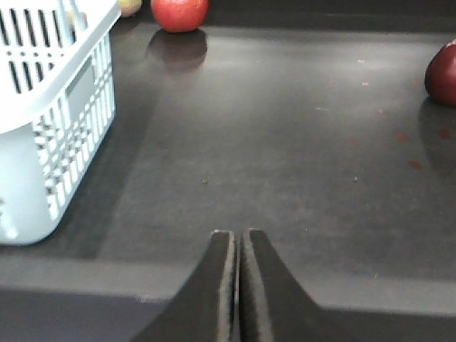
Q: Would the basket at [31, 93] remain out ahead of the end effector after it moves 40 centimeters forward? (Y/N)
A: N
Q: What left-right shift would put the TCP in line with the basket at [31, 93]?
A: Roughly 5.6 inches left for the basket at [31, 93].
